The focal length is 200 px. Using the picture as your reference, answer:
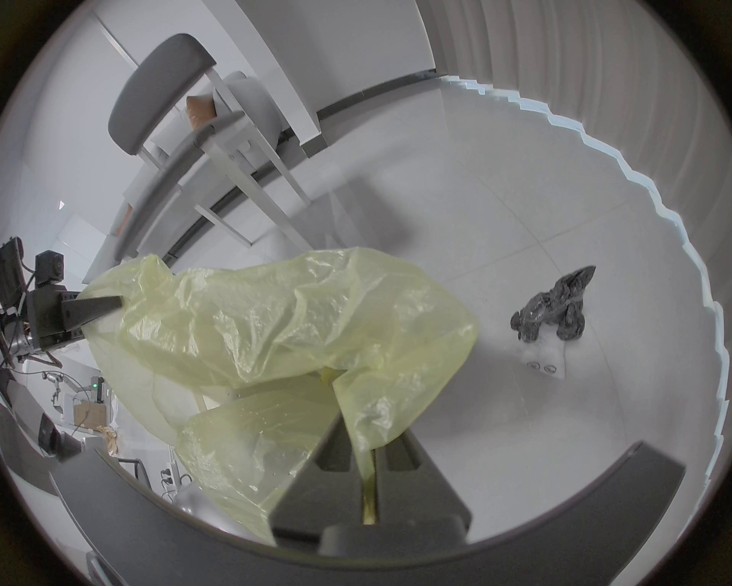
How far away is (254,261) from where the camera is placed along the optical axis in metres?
0.736

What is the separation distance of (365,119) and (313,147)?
411 mm

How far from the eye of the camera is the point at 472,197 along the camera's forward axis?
19.20 inches

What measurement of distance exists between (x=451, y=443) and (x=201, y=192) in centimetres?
158.0

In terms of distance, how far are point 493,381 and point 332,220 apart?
63.9 cm

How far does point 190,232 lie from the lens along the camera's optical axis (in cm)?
131.2

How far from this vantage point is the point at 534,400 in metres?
0.264

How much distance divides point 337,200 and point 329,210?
56 mm

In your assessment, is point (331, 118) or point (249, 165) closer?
point (249, 165)

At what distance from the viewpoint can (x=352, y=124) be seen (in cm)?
103.0

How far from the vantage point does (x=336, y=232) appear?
2.028ft

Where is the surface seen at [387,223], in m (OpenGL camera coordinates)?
(0.061, 0.204, -0.556)

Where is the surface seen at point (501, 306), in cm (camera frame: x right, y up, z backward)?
(27.6, -2.7, -35.6)

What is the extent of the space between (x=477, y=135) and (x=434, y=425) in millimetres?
987

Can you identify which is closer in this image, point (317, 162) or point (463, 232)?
point (463, 232)

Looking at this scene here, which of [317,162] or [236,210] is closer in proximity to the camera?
[317,162]

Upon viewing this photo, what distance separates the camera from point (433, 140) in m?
0.667

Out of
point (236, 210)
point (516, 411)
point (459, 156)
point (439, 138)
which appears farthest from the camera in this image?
point (236, 210)

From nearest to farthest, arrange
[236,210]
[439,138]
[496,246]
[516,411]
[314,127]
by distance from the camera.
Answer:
[516,411] → [496,246] → [439,138] → [314,127] → [236,210]

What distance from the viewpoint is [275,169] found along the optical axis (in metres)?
1.119

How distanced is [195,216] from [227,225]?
68.7cm

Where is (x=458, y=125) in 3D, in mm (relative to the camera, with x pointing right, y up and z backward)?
(413, 755, -672)

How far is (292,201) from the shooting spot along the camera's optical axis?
2.697 ft
